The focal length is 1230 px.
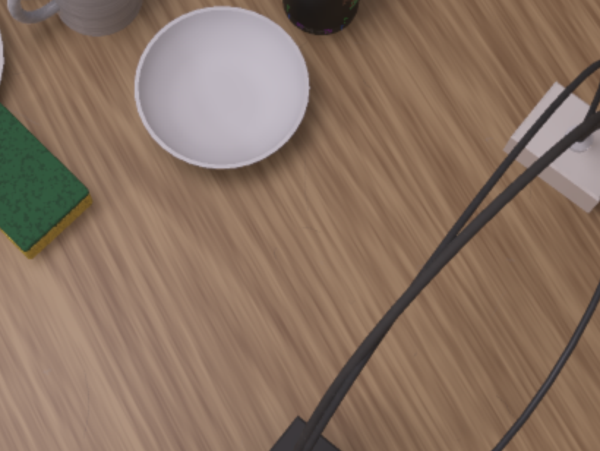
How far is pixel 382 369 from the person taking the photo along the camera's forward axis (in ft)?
2.98

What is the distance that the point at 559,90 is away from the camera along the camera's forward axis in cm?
94.1

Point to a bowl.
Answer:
(221, 87)

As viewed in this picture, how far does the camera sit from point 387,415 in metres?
0.90

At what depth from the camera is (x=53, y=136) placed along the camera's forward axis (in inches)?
37.34

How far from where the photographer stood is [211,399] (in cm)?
89.7

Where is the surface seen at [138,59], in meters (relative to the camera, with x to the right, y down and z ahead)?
(-0.128, -0.132, 0.970)

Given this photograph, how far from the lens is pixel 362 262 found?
93.1 cm

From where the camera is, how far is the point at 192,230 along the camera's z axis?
36.70 inches

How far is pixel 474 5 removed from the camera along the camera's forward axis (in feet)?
3.26
